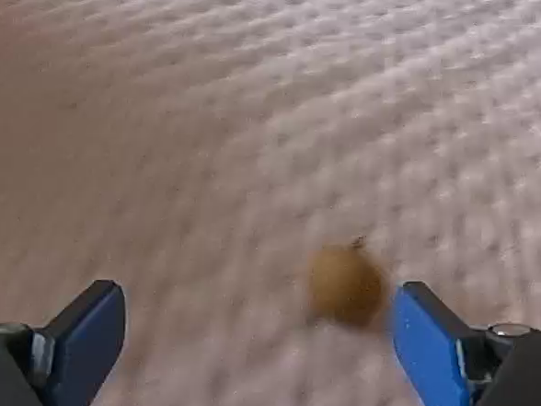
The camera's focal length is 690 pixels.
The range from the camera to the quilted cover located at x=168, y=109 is 30 cm.
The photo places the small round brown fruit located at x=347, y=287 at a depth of 21 cm.
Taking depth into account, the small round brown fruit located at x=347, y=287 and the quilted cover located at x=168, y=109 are 13 cm apart.
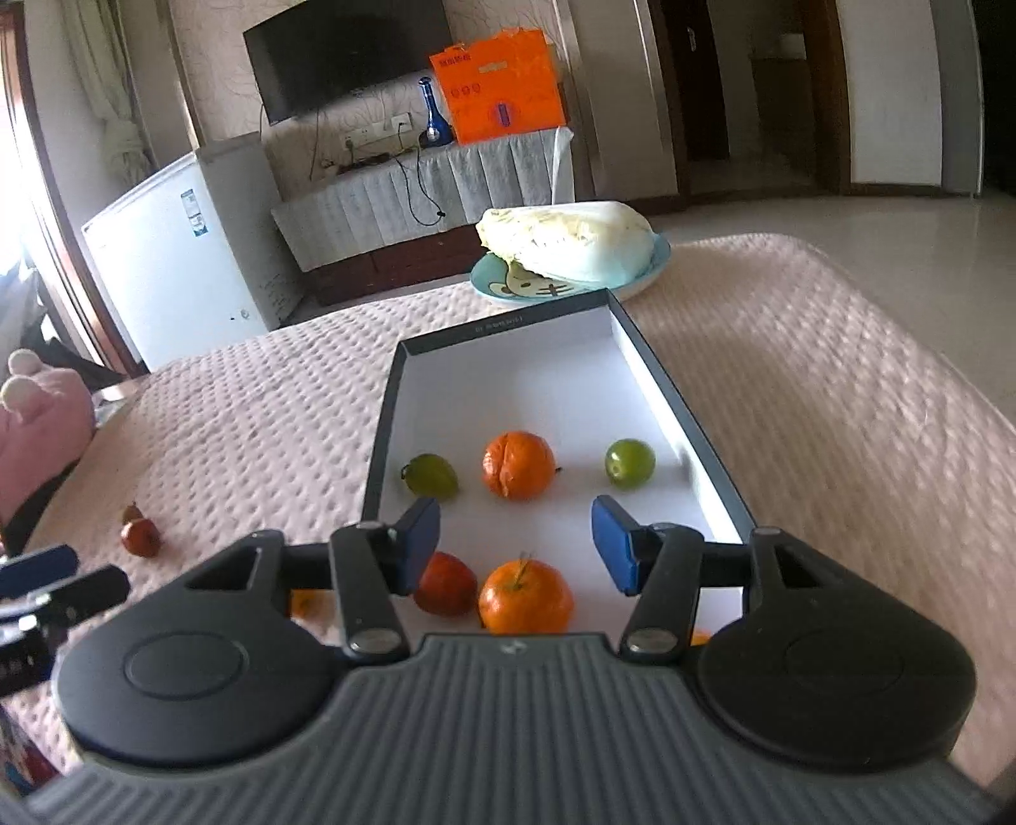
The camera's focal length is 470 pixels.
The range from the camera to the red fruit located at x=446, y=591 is 19 cm.
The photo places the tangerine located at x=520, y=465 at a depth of 25 cm.
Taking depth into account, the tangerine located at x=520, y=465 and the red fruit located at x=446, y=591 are 8 cm apart.
